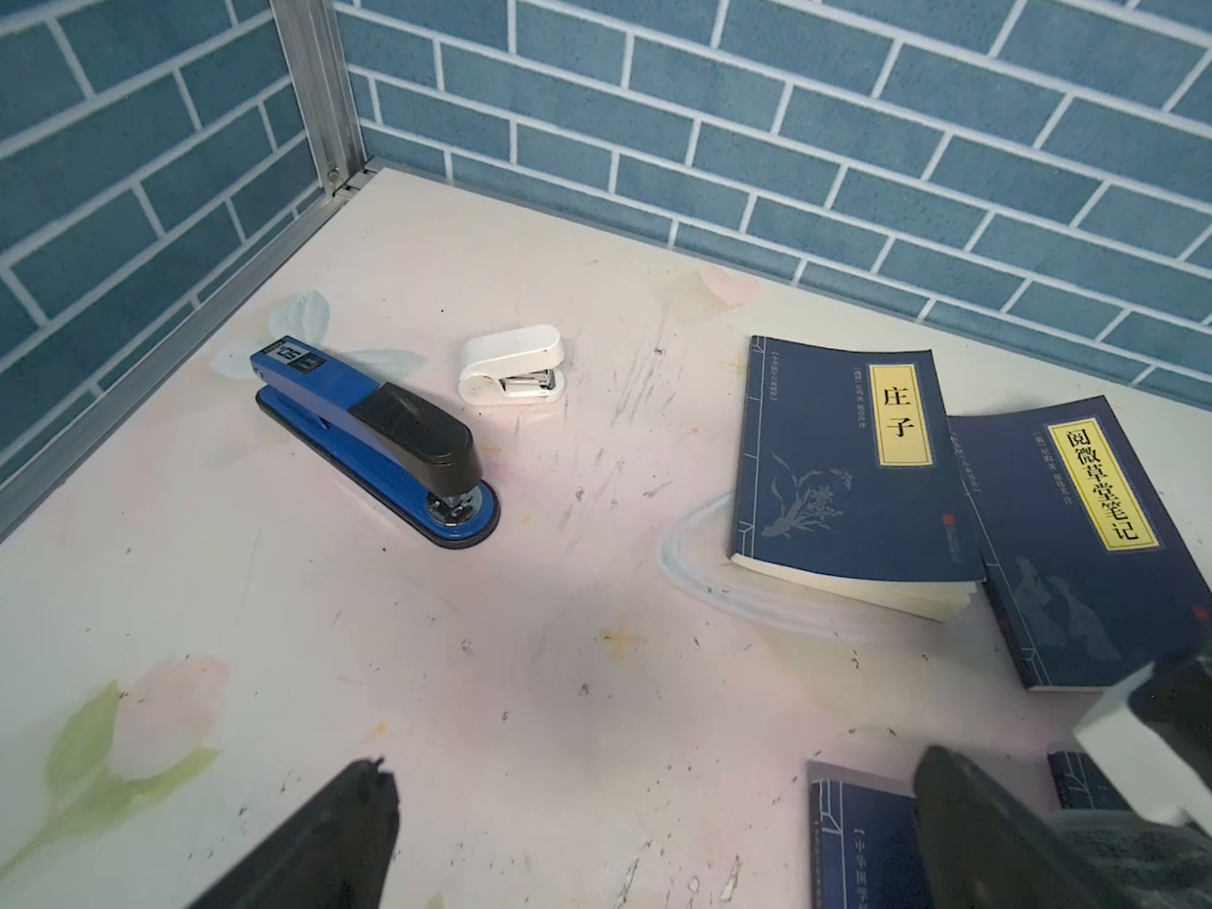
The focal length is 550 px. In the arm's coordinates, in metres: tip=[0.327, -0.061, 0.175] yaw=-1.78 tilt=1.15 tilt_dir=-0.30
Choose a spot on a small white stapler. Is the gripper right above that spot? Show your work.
Small white stapler: at (512, 365)
Going straight down, the gripper lands at: (567, 855)
Gap right in the picture ~ -0.058 m
Gap up in the picture ~ 0.222 m
Picture right, in the arm's axes = (cos(yaw), sin(yaw)) = (cos(-1.78), sin(-1.78)) = (-0.208, -0.978)
Picture up, in the arm's axes = (-sin(yaw), cos(yaw)) = (0.978, -0.208)
Move = gap right * picture right + gap up * picture up = -0.058 * (-0.208, -0.978) + 0.222 * (0.978, -0.208) = (0.229, 0.011) m
Target = tip + move = (0.327, -0.061) + (0.229, 0.011) = (0.556, -0.050) m
Distance to move = sqrt(0.229**2 + 0.011**2) = 0.229 m
Lined up (within 0.02 m)? 0.229 >= 0.02, so no
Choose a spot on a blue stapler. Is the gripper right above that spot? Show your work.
Blue stapler: at (378, 444)
Going straight down, the gripper lands at: (567, 855)
Gap right in the picture ~ -0.110 m
Gap up in the picture ~ 0.149 m
Picture right, in the arm's axes = (cos(yaw), sin(yaw)) = (cos(-1.78), sin(-1.78)) = (-0.208, -0.978)
Picture up, in the arm's axes = (-sin(yaw), cos(yaw)) = (0.978, -0.208)
Move = gap right * picture right + gap up * picture up = -0.110 * (-0.208, -0.978) + 0.149 * (0.978, -0.208) = (0.169, 0.077) m
Target = tip + move = (0.327, -0.061) + (0.169, 0.077) = (0.496, 0.016) m
Distance to move = sqrt(0.169**2 + 0.077**2) = 0.186 m
Lined up (within 0.02 m)? 0.186 >= 0.02, so no
